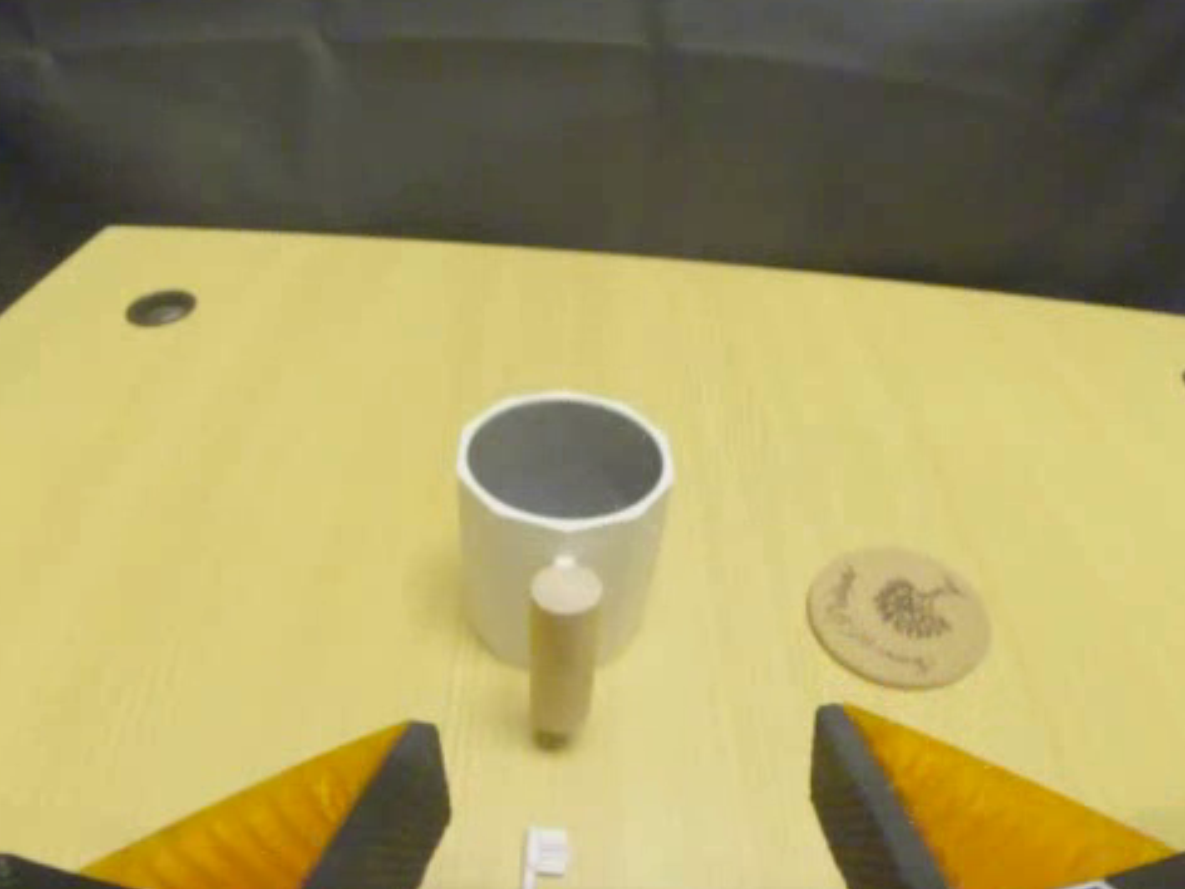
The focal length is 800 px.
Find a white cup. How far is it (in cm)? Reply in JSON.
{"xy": [563, 453], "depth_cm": 35.3}
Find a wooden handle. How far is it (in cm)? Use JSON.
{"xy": [563, 598], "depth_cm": 23.8}
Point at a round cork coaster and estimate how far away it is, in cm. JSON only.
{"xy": [897, 616], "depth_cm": 36.6}
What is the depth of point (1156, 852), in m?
0.067
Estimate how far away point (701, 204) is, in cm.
72.4
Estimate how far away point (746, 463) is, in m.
0.471
